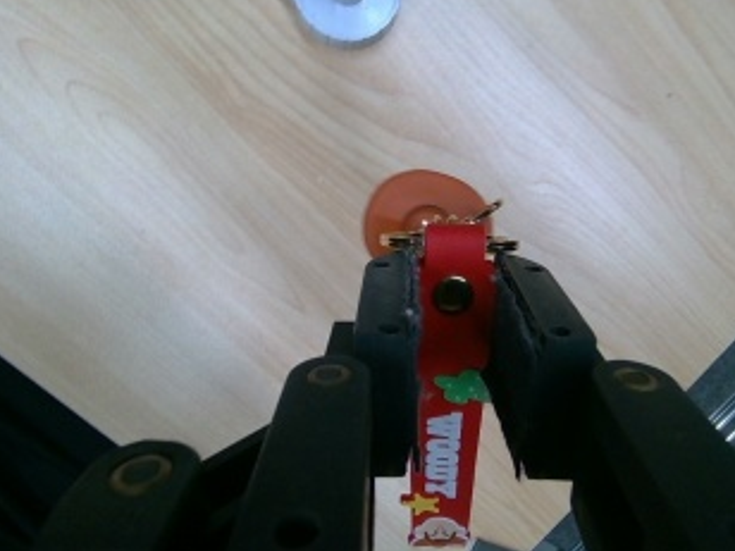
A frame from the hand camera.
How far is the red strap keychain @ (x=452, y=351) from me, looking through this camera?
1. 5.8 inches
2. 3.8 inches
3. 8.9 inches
2

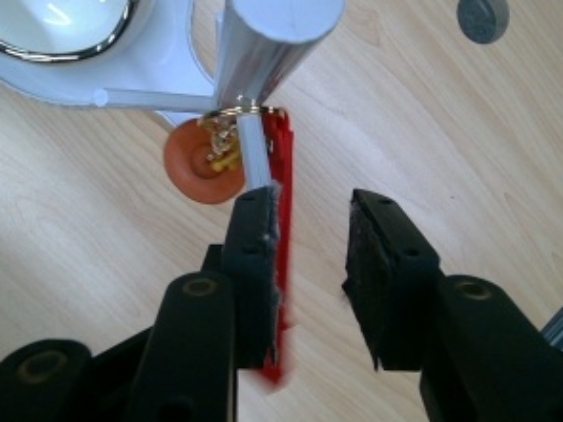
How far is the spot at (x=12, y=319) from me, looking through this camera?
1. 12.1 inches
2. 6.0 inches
1

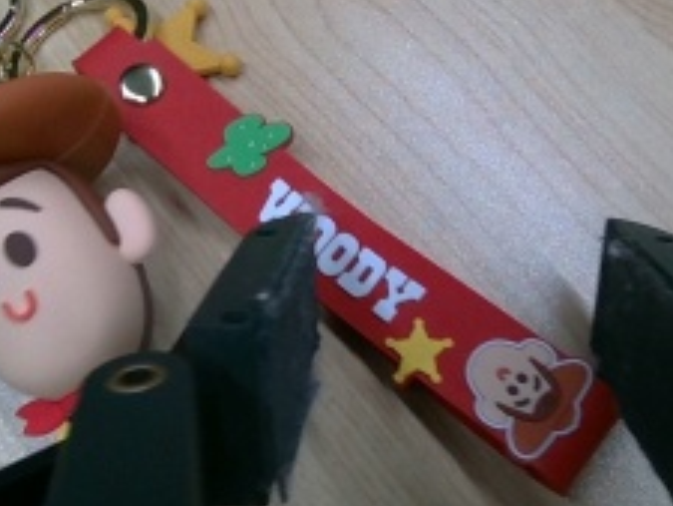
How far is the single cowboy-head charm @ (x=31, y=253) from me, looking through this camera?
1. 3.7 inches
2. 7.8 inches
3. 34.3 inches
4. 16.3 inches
1

